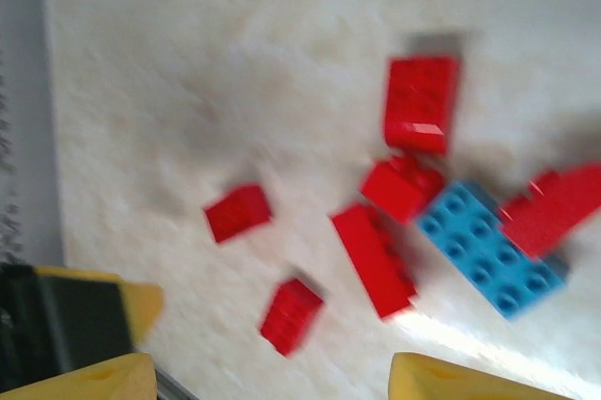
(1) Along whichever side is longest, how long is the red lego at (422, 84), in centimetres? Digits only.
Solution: 4.6
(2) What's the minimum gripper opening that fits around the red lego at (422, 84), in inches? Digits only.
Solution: 1.2
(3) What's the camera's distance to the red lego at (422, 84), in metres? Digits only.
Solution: 0.196
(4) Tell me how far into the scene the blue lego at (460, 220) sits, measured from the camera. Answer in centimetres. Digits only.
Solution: 19.7
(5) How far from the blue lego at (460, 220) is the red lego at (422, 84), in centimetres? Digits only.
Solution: 6.8
